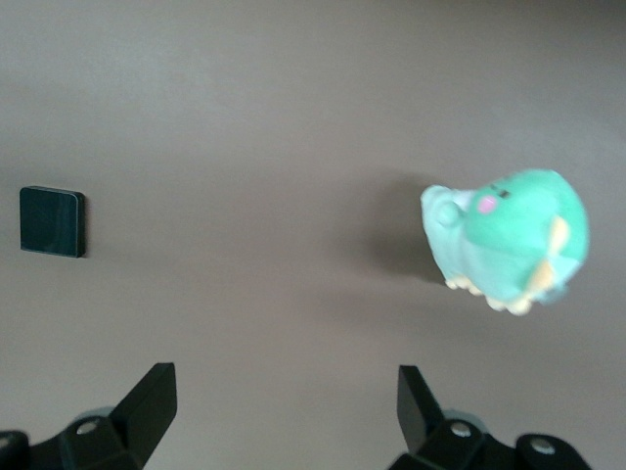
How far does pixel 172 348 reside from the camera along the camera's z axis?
0.525m

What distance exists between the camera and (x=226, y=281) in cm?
50.6

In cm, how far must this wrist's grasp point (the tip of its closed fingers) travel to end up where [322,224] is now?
33.6

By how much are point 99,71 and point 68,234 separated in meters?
0.202

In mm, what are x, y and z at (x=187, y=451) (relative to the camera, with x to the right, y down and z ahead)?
(-192, 322, 561)

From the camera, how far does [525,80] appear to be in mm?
457

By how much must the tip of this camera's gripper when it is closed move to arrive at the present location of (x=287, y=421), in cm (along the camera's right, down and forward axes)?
(-3.1, 21.1, 38.9)

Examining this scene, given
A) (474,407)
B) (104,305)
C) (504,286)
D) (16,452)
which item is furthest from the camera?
(474,407)

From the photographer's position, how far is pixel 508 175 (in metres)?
0.481

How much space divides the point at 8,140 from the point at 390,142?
0.473 meters

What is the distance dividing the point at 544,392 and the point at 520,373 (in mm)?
49

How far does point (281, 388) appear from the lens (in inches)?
21.28

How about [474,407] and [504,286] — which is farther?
[474,407]

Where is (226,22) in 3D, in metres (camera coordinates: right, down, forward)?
(-0.104, -0.251, 0.439)

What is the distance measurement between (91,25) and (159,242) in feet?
0.873

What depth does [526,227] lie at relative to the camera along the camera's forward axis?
32.2cm

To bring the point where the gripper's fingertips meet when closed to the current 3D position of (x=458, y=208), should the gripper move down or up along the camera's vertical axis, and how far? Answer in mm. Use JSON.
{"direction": "up", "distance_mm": 89}

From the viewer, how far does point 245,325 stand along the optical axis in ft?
1.704

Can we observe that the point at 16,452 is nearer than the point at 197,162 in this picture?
Yes

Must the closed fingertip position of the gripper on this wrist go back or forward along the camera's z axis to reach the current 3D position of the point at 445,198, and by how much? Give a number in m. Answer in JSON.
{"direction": "forward", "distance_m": 0.255}

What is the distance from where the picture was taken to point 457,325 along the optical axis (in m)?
0.524

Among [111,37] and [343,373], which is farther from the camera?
[343,373]

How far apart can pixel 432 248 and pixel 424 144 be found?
0.426 feet

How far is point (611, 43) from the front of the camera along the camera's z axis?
450mm

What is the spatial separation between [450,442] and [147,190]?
468 millimetres

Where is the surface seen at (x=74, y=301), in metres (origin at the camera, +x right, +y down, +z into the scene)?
(-0.326, 0.087, 0.508)

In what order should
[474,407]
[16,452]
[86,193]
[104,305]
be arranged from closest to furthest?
1. [16,452]
2. [86,193]
3. [104,305]
4. [474,407]
